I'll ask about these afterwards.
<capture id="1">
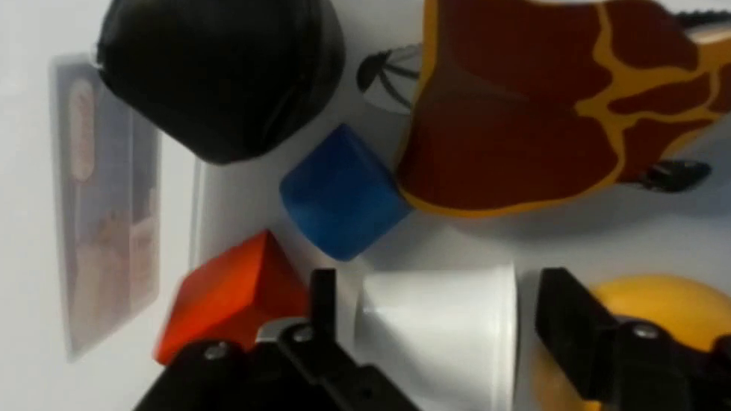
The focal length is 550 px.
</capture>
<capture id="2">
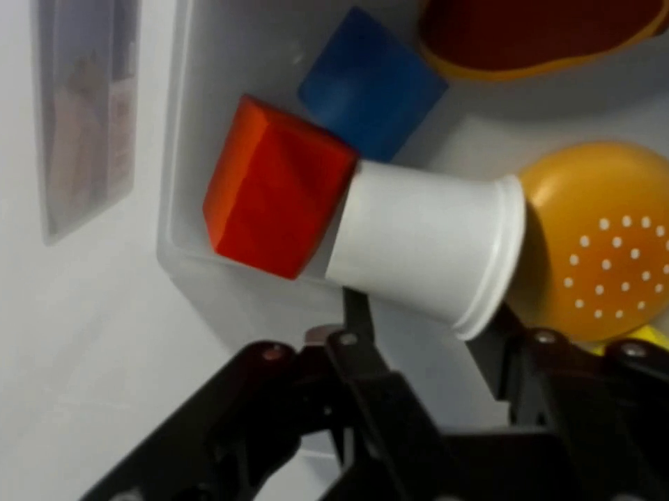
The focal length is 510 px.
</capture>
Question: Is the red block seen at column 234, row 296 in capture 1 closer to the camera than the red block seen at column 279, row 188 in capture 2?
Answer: nope

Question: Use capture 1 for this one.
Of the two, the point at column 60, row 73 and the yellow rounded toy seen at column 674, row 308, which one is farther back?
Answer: the yellow rounded toy seen at column 674, row 308

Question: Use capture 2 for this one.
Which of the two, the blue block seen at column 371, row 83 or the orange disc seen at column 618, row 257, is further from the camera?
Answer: the orange disc

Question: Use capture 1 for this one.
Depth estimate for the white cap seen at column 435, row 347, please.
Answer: 149 millimeters

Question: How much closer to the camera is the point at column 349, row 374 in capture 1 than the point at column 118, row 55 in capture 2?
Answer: 28 millimeters

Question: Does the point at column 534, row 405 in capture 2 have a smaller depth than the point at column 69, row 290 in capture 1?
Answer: yep

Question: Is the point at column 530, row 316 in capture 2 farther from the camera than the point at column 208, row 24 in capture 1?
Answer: yep

